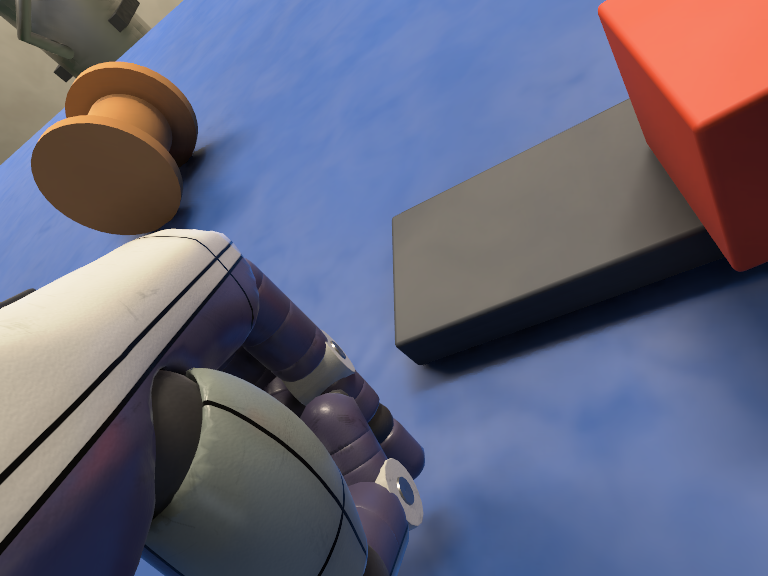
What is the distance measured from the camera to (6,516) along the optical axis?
52 mm

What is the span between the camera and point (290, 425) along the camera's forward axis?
0.289 feet

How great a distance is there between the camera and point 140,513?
67mm

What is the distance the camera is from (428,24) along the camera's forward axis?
14.58 inches

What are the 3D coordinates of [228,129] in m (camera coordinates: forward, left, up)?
(0.485, 0.136, 0.138)

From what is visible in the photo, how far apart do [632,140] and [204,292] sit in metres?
0.157

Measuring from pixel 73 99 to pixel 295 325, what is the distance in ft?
1.368

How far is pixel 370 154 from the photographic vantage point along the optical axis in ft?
1.062

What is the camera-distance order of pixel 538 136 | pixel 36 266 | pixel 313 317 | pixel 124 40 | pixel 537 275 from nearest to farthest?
pixel 537 275 → pixel 538 136 → pixel 313 317 → pixel 36 266 → pixel 124 40

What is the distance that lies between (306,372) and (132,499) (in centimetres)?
8.1

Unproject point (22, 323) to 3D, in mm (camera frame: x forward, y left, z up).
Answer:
(70, 45, -4)

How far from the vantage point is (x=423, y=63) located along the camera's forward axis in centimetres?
34.6

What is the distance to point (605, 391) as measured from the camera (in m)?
0.169

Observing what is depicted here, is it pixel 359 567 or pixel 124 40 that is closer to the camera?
pixel 359 567

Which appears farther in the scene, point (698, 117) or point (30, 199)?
point (30, 199)

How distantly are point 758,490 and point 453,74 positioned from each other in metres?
0.256

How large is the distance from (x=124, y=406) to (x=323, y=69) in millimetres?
410

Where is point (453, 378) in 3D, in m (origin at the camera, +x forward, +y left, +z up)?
(0.204, -0.026, -0.033)

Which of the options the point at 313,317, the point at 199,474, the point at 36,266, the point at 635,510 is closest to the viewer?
the point at 199,474

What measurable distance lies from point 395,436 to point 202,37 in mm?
724

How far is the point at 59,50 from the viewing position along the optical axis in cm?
294.0

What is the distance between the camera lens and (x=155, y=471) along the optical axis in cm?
7.4

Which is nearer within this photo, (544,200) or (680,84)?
(680,84)
